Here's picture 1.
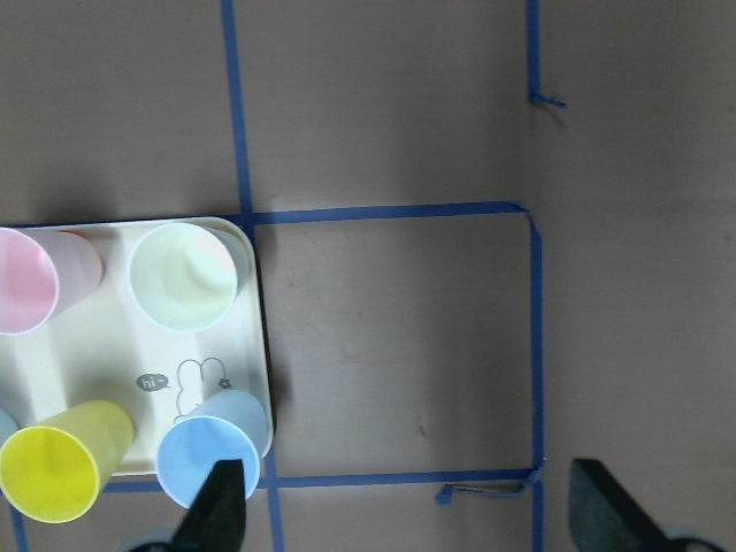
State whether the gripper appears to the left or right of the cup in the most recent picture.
Right.
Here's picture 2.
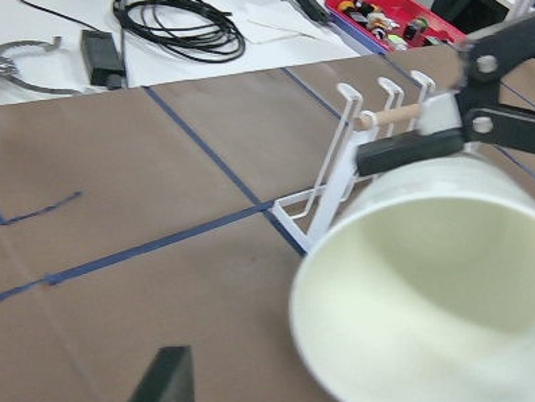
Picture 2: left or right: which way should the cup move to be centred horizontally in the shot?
Left.
